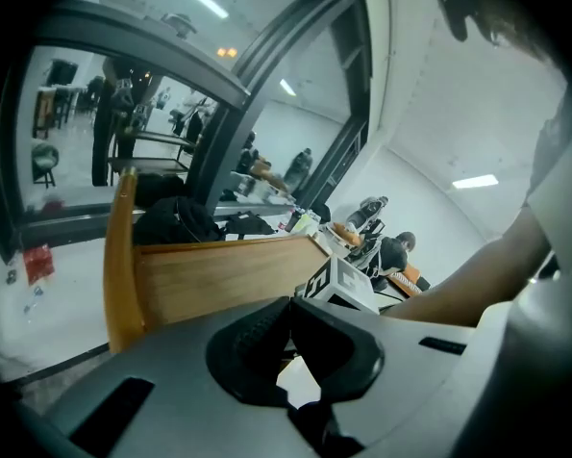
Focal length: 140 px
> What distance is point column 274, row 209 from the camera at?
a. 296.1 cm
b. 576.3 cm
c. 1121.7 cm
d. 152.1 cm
d
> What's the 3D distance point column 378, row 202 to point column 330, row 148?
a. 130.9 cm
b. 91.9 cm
a
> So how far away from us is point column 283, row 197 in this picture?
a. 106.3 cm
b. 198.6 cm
b
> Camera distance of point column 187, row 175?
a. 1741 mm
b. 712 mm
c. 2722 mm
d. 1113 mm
b
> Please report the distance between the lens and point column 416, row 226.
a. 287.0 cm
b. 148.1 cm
a
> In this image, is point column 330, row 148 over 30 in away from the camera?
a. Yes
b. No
a
